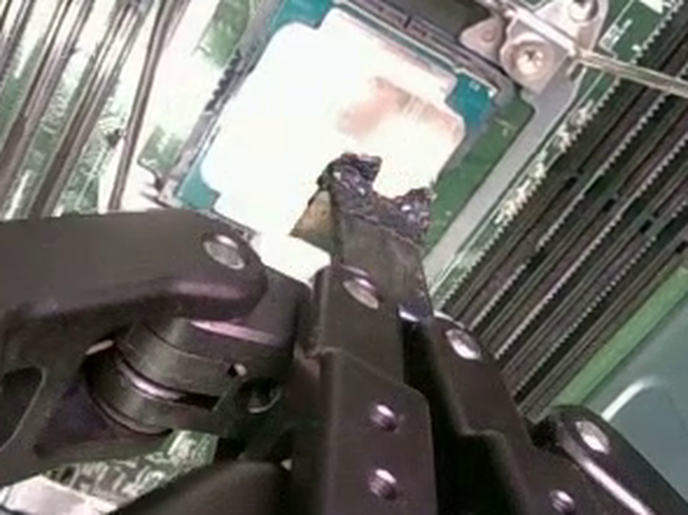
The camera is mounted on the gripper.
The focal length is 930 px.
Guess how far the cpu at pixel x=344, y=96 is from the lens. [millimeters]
181 millimeters
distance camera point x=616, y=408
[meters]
0.223 meters
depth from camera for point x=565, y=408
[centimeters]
12.7 centimeters
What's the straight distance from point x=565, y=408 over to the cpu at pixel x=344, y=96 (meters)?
0.080 meters
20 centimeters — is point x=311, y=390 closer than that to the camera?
yep
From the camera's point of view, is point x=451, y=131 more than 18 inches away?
nope
